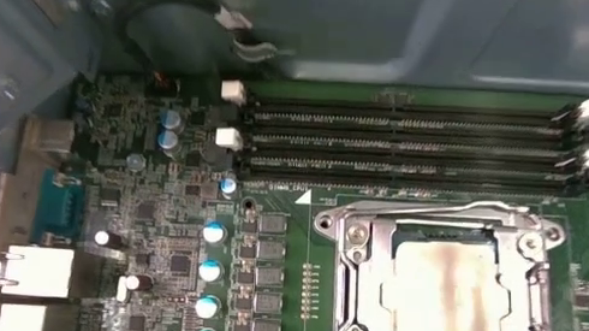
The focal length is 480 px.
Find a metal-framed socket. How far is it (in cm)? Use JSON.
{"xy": [360, 300], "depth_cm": 18.5}
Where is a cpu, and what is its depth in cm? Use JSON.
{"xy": [444, 297], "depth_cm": 18.2}
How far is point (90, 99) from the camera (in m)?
0.21
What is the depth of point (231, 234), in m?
0.20
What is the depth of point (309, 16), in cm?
17.2
